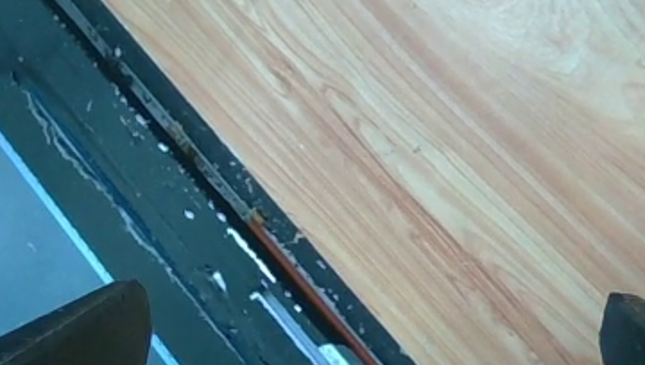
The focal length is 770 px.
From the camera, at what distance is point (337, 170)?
15.25 inches

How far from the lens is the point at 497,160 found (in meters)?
0.326

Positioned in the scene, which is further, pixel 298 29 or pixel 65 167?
pixel 65 167

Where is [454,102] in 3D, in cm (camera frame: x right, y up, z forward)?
(5.8, 3.5, 33.5)

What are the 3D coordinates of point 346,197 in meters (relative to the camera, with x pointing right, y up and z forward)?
(0.013, -0.008, 0.388)

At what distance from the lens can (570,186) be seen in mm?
307

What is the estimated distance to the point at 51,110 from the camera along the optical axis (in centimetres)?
54.1

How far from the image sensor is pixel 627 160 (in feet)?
0.947

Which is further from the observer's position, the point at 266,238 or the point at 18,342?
the point at 266,238

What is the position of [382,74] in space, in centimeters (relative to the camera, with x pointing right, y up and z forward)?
(2.9, 5.0, 35.7)

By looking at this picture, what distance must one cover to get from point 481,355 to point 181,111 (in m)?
0.228

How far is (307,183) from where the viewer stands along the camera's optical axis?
403mm

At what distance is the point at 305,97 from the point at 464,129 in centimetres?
9.3

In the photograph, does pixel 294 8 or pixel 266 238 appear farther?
pixel 266 238

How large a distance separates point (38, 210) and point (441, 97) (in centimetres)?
35.9

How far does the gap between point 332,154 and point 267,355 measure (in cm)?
13.9

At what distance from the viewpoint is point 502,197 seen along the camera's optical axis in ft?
1.078

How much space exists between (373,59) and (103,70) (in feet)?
0.701

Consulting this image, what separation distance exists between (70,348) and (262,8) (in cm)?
29.9

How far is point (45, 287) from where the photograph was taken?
1.971ft

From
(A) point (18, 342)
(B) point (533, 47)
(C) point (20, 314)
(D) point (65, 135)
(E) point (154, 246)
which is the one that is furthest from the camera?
(C) point (20, 314)

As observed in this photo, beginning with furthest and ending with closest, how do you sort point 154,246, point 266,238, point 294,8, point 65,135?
point 65,135 → point 154,246 → point 266,238 → point 294,8

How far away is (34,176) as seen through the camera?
569 millimetres
